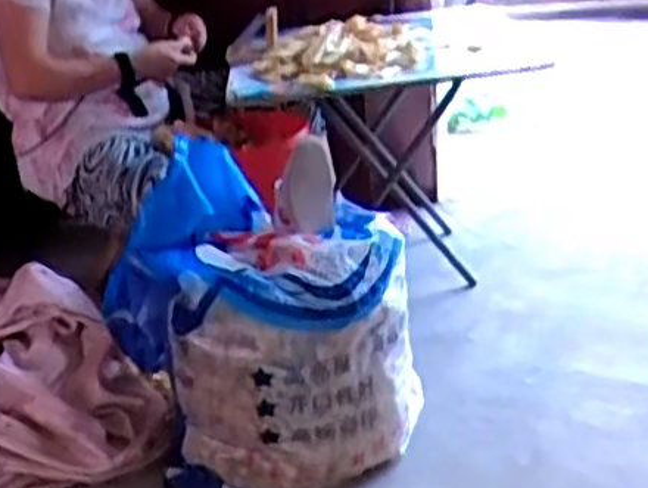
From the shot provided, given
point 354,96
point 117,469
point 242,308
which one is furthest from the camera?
point 354,96

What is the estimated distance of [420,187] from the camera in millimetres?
2169

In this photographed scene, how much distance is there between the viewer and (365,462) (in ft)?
4.276

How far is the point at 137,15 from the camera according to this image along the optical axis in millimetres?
2006

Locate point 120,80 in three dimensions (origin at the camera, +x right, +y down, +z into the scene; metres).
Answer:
(-0.413, -0.330, 1.846)

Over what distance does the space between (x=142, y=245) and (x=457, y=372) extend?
0.608m

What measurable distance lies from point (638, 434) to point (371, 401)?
45.0cm

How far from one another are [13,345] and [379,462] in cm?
66.0

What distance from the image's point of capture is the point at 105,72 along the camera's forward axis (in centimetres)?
186.6

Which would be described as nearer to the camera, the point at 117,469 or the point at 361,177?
the point at 117,469

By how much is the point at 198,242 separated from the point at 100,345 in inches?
14.25

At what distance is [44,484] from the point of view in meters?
1.338

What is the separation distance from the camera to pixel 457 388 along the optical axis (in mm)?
1544

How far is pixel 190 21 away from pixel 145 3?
0.209 meters

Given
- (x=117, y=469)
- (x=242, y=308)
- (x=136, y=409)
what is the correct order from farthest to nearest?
(x=136, y=409) → (x=117, y=469) → (x=242, y=308)

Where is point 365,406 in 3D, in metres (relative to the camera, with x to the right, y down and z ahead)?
(0.059, 0.227, 1.263)

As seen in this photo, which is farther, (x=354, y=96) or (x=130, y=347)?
(x=354, y=96)

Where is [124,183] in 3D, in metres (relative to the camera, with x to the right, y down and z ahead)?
(-0.381, -0.115, 1.737)

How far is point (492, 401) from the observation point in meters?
1.504

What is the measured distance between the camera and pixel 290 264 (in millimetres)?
1244

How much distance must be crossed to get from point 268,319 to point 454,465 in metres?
0.375

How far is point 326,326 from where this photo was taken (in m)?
1.229
